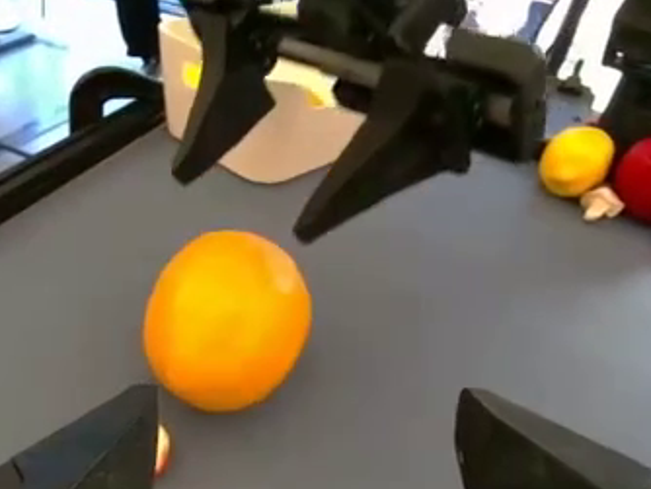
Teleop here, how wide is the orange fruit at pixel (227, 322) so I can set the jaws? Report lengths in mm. about 69 mm
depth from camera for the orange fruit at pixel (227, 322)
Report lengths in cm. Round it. about 26 cm
